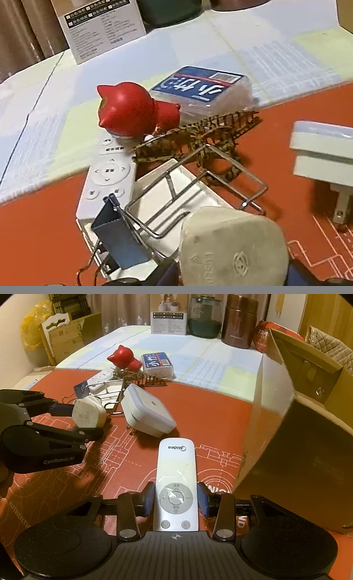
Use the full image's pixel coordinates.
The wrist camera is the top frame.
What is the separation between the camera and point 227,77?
0.285 metres

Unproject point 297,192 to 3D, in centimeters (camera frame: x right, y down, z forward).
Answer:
(7.7, 3.1, 20.1)

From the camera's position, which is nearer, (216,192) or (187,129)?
(216,192)

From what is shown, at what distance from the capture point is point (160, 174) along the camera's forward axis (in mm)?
253

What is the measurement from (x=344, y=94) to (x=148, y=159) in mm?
180

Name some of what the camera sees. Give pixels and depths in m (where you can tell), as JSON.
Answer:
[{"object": "wire rack", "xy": [173, 186]}, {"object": "blue binder clip", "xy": [118, 234], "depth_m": 0.179}, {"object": "off-white chunky plug", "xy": [234, 253], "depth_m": 0.133}, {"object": "white night-light adapter", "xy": [348, 159], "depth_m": 0.144}, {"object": "tissue pack", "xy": [203, 88], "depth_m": 0.280}]

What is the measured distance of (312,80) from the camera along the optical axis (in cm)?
29.8

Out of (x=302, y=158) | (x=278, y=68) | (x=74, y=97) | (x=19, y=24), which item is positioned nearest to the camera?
(x=302, y=158)

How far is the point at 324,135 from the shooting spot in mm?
152

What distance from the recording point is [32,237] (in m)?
0.247

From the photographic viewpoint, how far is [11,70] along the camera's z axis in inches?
57.17

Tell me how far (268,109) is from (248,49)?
0.466 feet

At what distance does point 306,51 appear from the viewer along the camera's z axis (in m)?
0.357

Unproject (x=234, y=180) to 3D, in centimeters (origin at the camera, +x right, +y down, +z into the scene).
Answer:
(4.0, 2.6, 22.8)

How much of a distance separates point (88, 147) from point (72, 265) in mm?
138

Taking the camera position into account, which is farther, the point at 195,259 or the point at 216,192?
the point at 216,192

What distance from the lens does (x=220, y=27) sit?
0.497m

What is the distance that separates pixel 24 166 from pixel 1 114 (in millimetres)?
218
